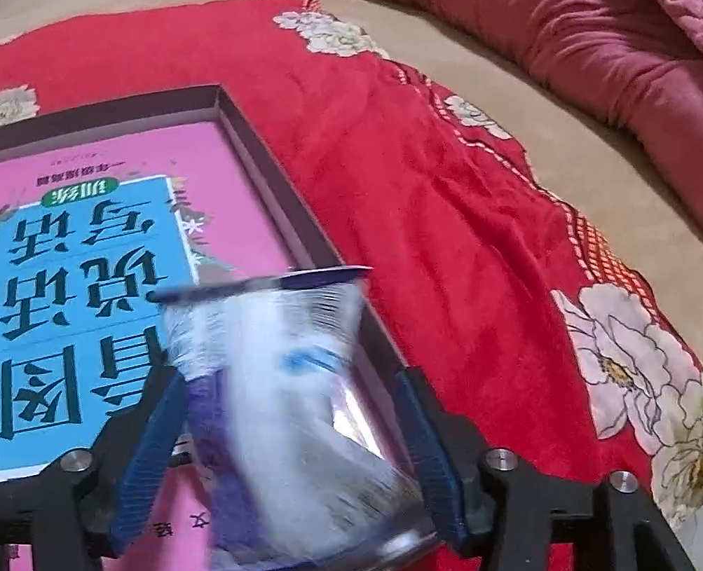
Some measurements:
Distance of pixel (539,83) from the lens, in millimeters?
Approximately 500 millimeters.
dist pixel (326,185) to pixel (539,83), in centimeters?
Approximately 43.0 centimeters.
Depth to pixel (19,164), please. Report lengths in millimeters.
Depth: 224 millimeters.
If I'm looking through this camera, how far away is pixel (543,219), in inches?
Around 9.9 inches.
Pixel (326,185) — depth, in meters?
Around 0.244 meters.
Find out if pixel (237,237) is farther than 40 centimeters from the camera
No.
